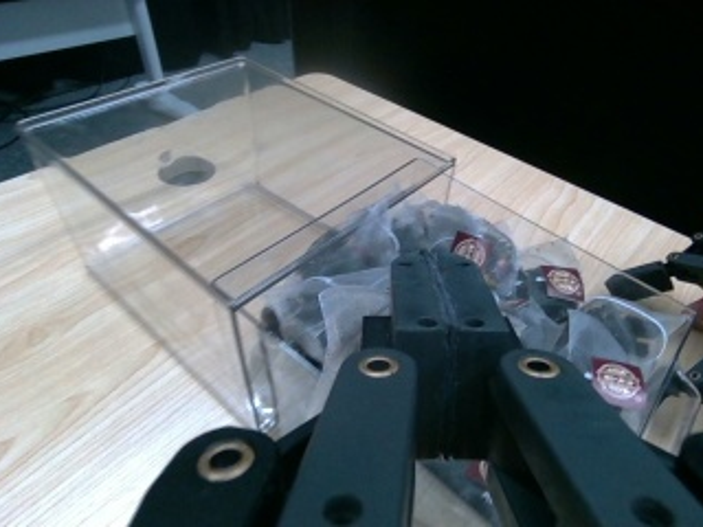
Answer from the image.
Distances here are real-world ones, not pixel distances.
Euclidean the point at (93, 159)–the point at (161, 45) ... 1.886m.
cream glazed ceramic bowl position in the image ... Not in the image.
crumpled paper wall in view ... No.
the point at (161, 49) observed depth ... 1.924m.
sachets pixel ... (530, 290)
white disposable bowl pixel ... White disposable bowl not found.
